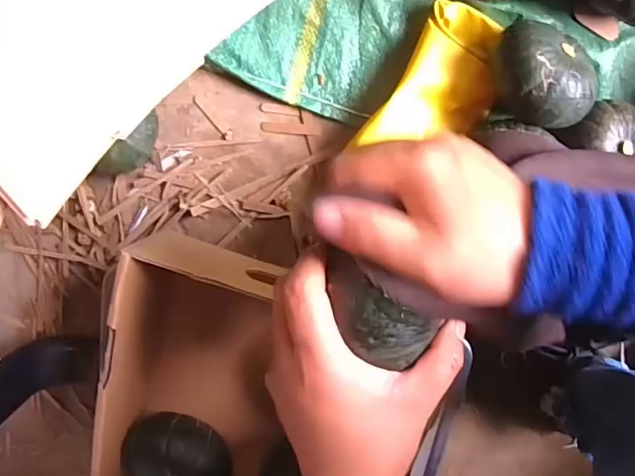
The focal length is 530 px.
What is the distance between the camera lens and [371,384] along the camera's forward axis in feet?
0.800

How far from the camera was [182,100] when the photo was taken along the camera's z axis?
1.665 ft

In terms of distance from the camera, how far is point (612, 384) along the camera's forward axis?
1.079 ft

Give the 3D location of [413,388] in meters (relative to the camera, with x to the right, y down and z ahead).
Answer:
(0.045, 0.072, 0.244)

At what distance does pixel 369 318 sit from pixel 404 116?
26.0 cm

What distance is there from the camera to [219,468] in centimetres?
42.1

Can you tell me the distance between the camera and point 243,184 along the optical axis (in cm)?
51.5

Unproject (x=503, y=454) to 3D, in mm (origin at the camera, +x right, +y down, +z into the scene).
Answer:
(208, 253, 548)

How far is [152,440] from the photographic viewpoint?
40.8 centimetres

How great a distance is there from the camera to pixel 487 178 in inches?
8.87

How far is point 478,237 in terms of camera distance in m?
0.212

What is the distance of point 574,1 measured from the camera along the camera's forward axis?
423mm

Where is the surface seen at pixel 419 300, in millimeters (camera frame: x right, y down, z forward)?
(47, 29, 242)
